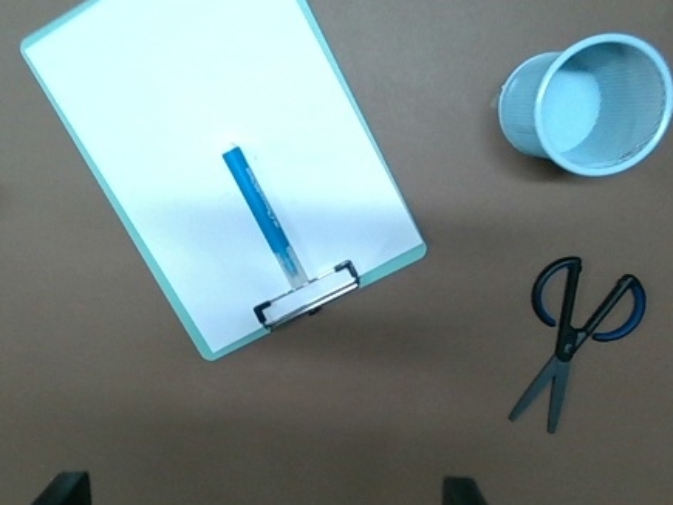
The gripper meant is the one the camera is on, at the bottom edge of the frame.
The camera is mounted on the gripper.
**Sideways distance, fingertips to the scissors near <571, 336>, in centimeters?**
Right: 24.1 cm

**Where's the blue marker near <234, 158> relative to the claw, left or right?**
Left

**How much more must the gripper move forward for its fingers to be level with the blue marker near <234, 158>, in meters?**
About 0.339 m

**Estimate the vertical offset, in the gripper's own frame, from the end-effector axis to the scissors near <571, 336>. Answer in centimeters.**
Down: 3.7 cm

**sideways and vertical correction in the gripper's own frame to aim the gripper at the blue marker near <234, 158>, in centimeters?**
Left: 4.9 cm / up: 11.5 cm

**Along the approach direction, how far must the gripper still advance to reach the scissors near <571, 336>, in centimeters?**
About 35.3 cm

